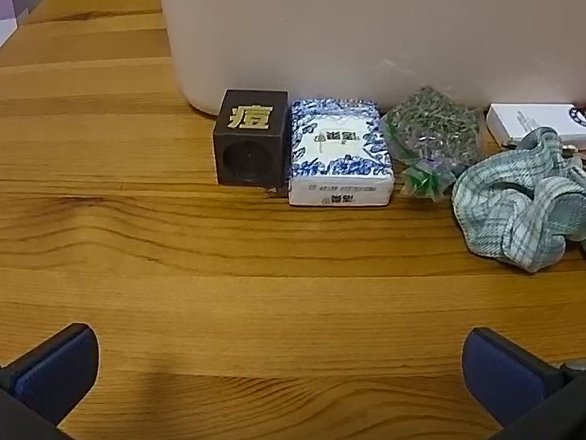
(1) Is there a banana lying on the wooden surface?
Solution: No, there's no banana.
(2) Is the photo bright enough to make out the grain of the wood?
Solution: Yes, the lighting is good enough to show the wood grain clearly.
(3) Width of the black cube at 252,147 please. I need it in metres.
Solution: 0.036 metres
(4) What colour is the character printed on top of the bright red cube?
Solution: It's gold, but the cube is dark, not red.
